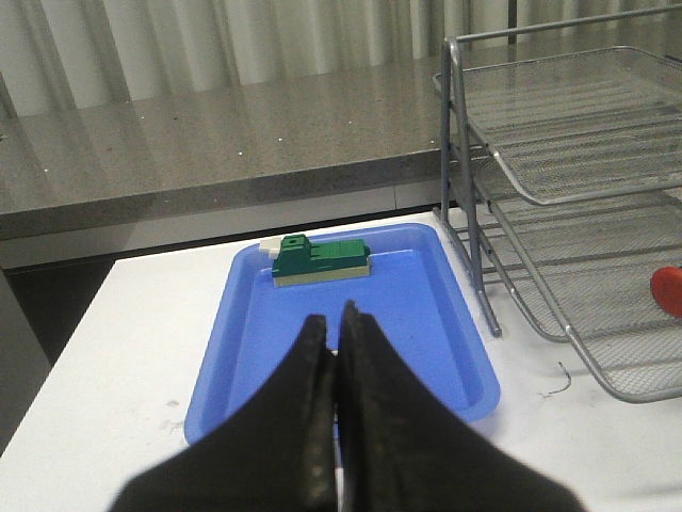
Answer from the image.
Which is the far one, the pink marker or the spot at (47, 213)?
no pink marker in this image
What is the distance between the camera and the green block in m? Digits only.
0.622
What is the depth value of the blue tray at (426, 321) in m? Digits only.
0.543
